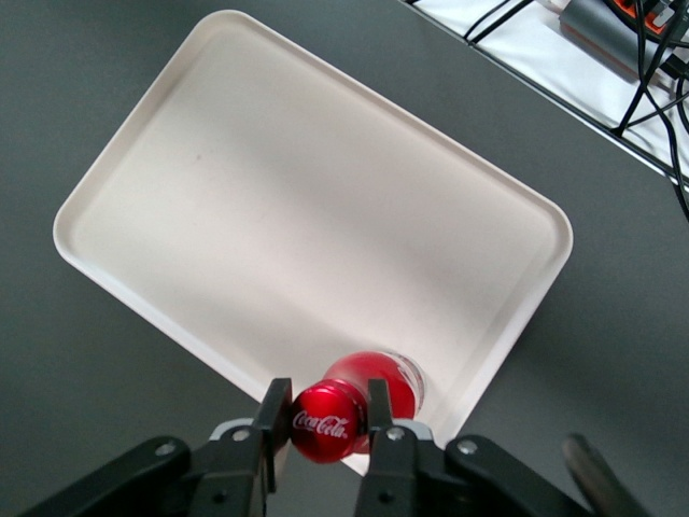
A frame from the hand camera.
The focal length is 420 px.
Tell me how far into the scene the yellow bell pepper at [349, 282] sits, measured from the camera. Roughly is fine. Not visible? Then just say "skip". skip
